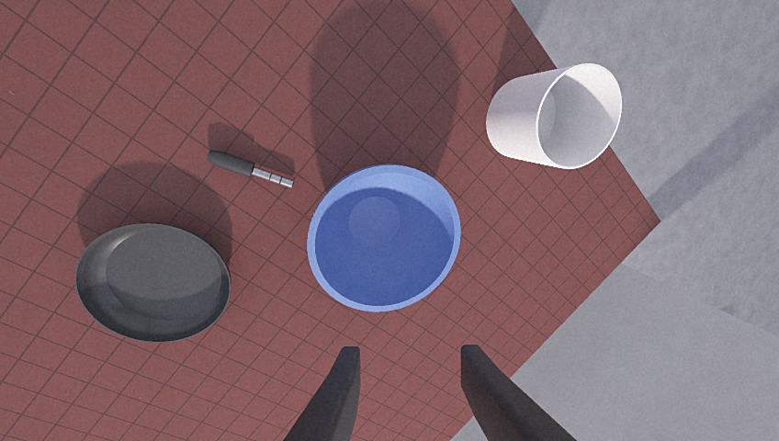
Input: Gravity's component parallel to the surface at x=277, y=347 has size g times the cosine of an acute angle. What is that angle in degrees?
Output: 90
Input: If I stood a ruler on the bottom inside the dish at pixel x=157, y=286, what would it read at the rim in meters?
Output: 0.014
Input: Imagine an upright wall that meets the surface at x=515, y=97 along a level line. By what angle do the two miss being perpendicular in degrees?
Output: 90
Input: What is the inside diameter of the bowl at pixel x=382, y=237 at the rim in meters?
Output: 0.100
